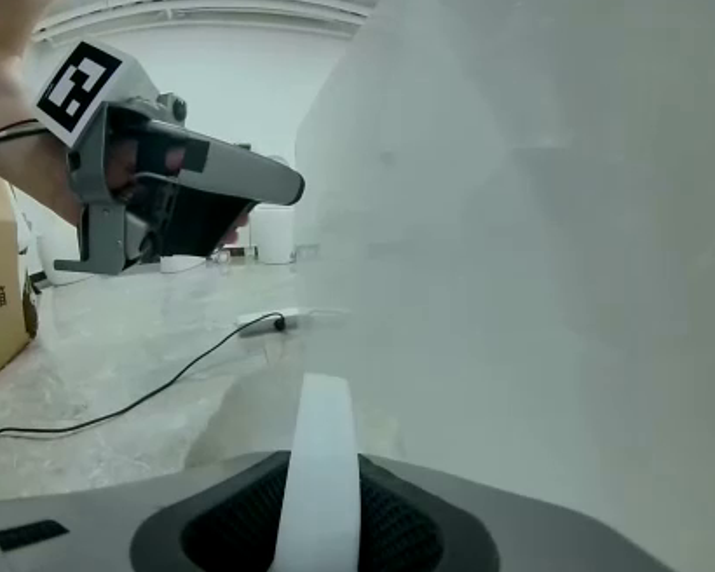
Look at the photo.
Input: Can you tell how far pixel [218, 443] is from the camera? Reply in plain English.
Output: From the lens, pixel [218, 443] is about 331mm away.
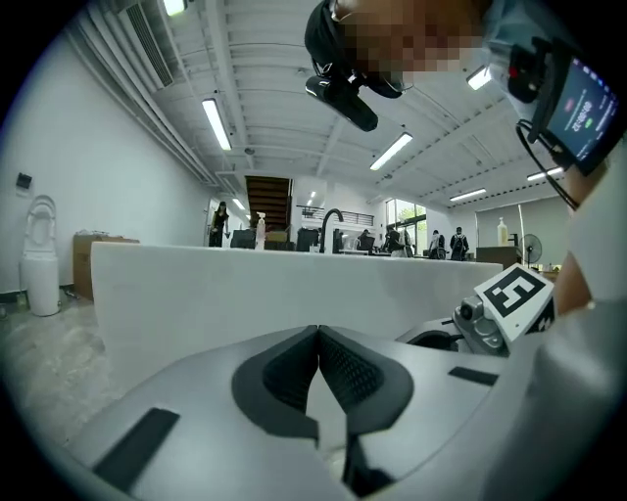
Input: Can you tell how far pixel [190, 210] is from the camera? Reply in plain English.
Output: From the lens, pixel [190, 210] is about 3098mm away.
